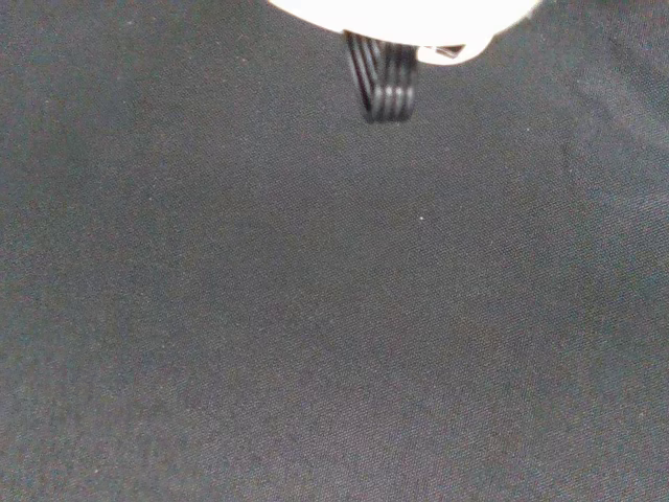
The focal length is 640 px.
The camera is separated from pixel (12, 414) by 8in.
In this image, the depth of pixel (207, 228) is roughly 9in.
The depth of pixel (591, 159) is 9in.
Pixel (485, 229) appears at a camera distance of 9in.
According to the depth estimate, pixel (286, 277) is 8in from the camera.
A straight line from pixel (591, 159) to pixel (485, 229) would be 2in long.
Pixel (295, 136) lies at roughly 9in from the camera.
